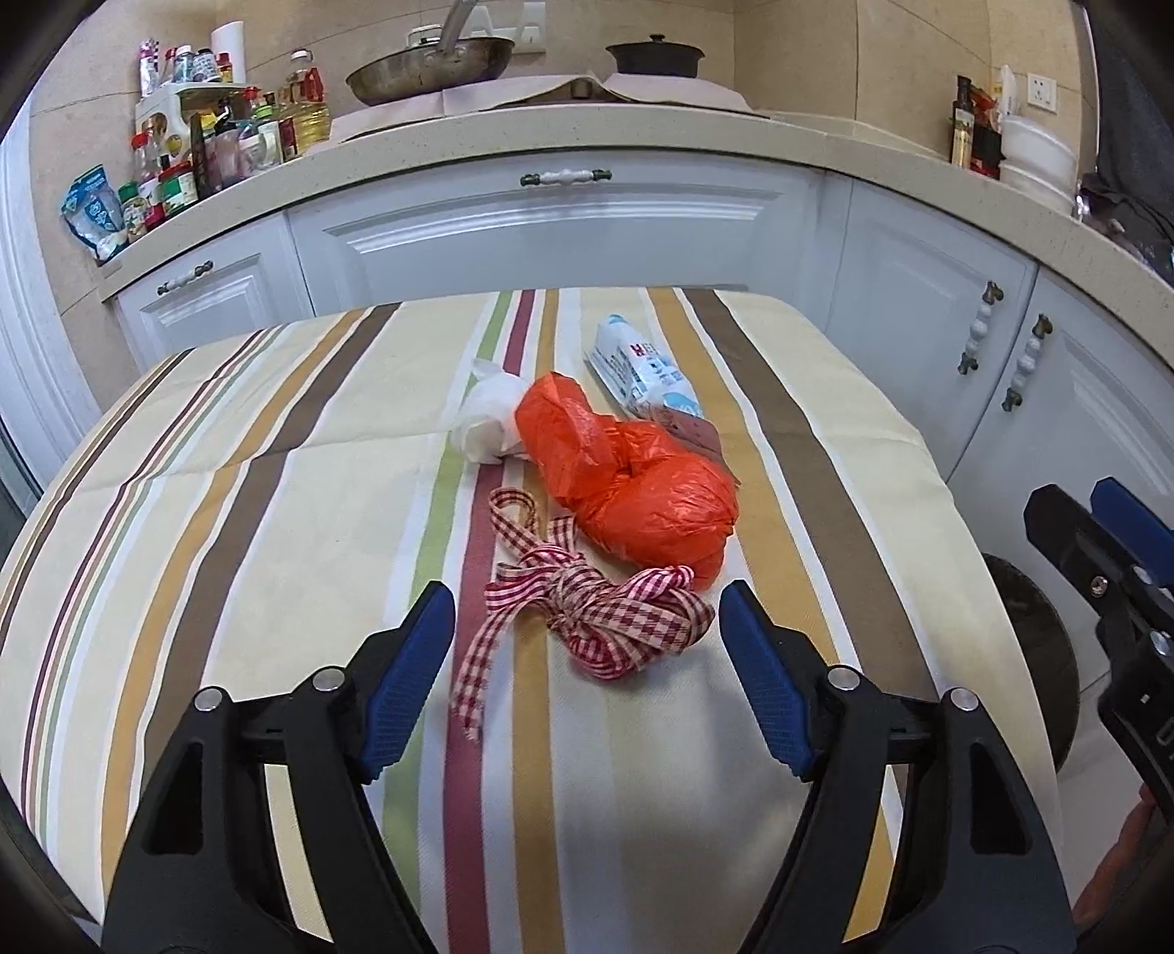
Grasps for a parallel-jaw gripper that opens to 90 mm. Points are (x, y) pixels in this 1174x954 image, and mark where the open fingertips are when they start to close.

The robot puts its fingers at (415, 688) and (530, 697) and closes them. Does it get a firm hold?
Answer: Yes

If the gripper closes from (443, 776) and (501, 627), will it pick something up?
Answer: No

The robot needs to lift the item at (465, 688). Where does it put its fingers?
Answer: [[404, 667], [554, 731]]

